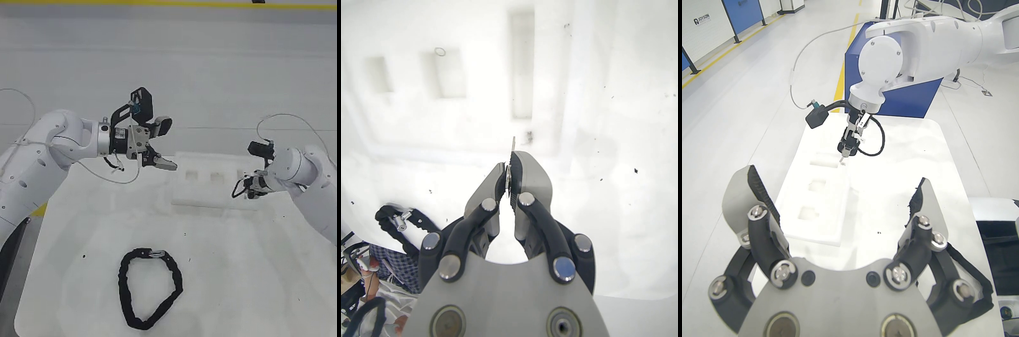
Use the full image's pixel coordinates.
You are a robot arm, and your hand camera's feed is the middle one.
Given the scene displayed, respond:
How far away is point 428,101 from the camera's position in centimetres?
17.8

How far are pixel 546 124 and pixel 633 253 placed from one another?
30.3cm

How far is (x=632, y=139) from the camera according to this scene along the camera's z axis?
173mm

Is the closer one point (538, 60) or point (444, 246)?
point (444, 246)

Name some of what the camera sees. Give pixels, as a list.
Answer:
- small metal ring [439, 51]
- small silver key [513, 146]

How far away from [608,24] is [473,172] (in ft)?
0.82

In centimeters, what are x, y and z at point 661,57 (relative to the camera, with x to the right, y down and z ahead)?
(15.1, -11.0, 12.7)

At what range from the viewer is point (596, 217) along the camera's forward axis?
245 mm

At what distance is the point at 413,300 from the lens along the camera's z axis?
745mm

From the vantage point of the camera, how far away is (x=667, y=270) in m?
0.27

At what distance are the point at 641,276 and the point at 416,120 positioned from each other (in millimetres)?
506

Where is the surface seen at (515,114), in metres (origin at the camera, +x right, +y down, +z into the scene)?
(0.006, -0.058, 0.163)

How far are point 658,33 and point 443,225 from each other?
0.47 metres

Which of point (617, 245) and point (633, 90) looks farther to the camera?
point (617, 245)

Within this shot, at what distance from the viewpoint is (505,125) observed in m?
0.17

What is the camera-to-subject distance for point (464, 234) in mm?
71

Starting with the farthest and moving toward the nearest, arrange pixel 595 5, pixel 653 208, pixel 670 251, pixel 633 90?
pixel 670 251 → pixel 653 208 → pixel 633 90 → pixel 595 5

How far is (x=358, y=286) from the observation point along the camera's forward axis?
5.096ft
